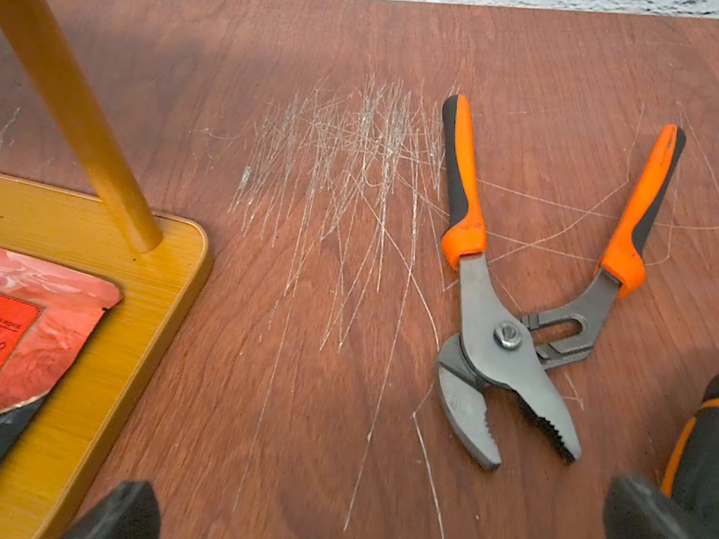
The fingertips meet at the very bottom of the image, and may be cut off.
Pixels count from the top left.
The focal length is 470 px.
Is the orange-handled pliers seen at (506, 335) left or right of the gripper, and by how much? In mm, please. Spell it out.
Right by forty-six millimetres
